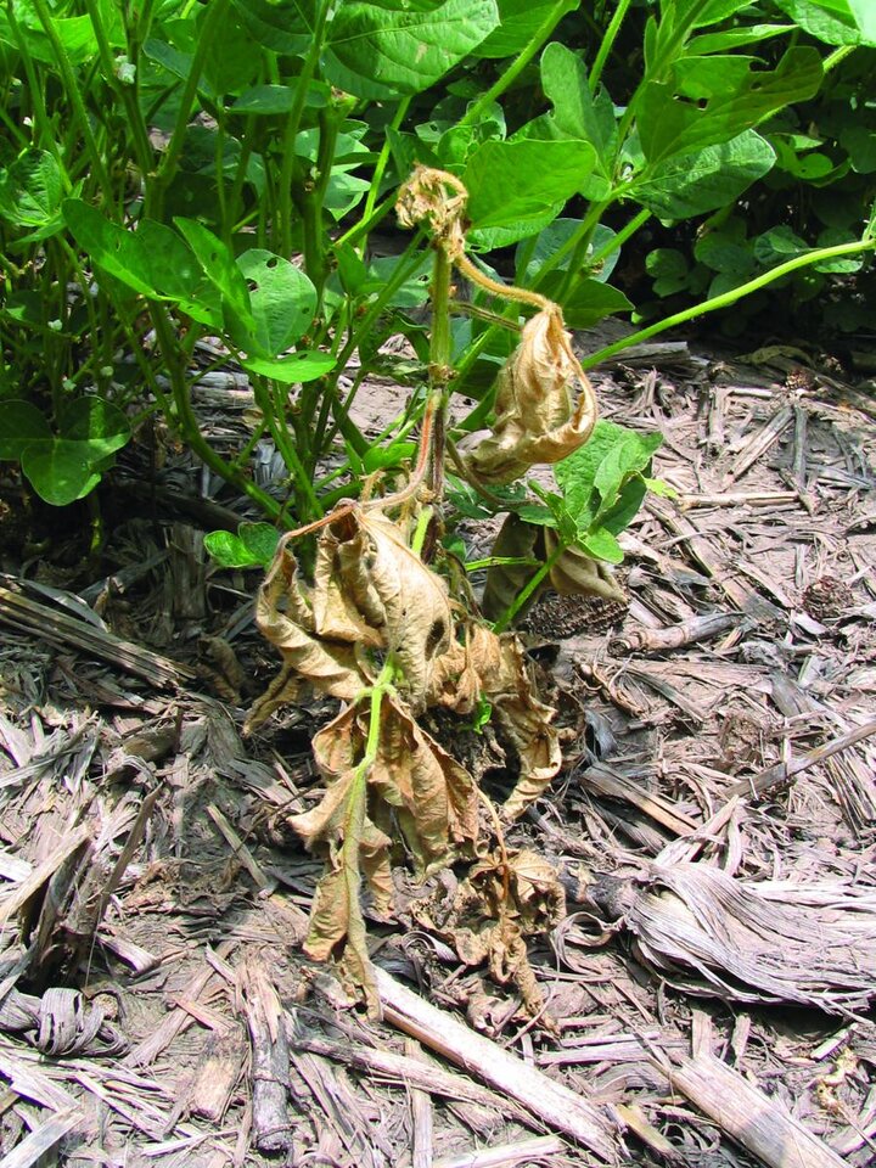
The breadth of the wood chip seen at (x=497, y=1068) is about 16 millimeters.
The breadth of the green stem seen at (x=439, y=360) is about 8 millimeters.
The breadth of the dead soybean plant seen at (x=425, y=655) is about 108 millimeters.
